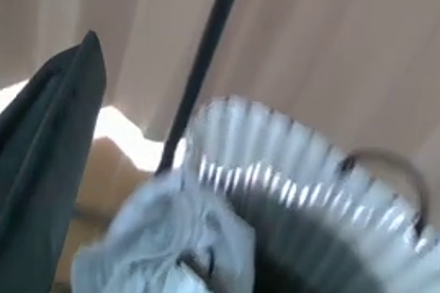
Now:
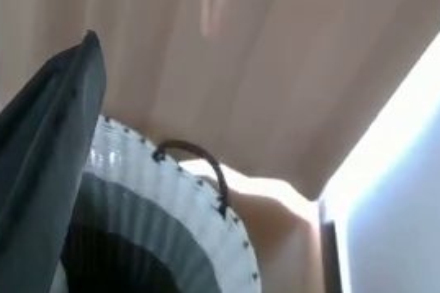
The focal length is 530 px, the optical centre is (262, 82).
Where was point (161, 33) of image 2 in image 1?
[314, 47]
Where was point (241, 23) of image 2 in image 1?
[402, 43]
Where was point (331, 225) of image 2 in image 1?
out of view
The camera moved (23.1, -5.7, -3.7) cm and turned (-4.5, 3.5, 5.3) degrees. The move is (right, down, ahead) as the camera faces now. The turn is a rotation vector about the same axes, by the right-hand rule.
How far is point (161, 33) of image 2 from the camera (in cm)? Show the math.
Match in image 1: (314, 47)
Lens distortion: small
Corrected for the turn = (314, 47) rotated by (4.5, -3.5, -5.3) degrees = (276, 2)
Parallax in x = 276 − 161 = 115 px
Pixels from centre = 276 − 262 = 14 px
Depth = (focal length × move right − pixels from centre × move ahead) / parallax = (530 × 23.1 − 14 × (-3.7)) / 115 = (12243 − (-51.8)) / 115 = 12294.8 / 115 = 106.9 cm
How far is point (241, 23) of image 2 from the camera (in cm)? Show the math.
Match in image 1: (402, 43)
Lens distortion: small
Corrected for the turn = (402, 43) rotated by (4.5, -3.5, -5.3) degrees = (363, -10)
Parallax in x = 363 − 241 = 122 px
Pixels from centre = 363 − 262 = 101 px
Depth = (focal length × move right − pixels from centre × move ahead) / parallax = (530 × 23.1 − 101 × (-3.7)) / 122 = (12243 − (-373.7)) / 122 = 12616.7 / 122 = 103.4 cm
